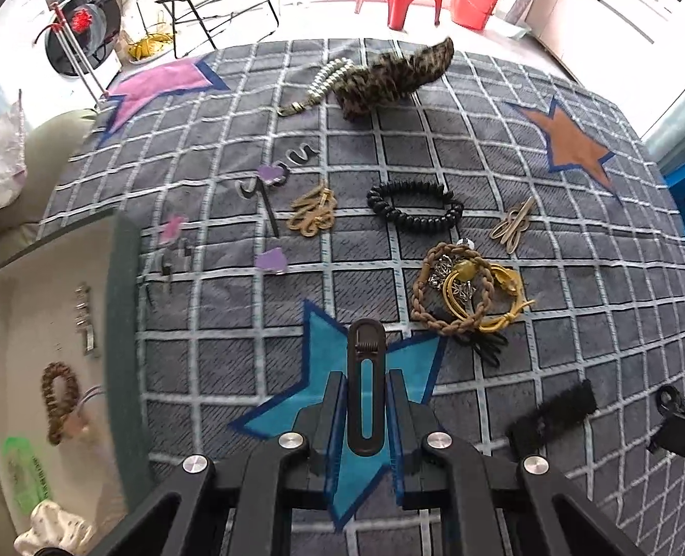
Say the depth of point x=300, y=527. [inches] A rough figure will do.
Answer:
about 5 in
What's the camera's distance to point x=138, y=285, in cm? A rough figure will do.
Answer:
about 19 cm
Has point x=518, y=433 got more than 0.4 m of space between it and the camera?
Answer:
no
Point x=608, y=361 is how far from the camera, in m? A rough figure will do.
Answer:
about 0.17 m
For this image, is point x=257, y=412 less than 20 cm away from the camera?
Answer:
yes
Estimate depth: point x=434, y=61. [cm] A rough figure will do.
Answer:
about 21 cm
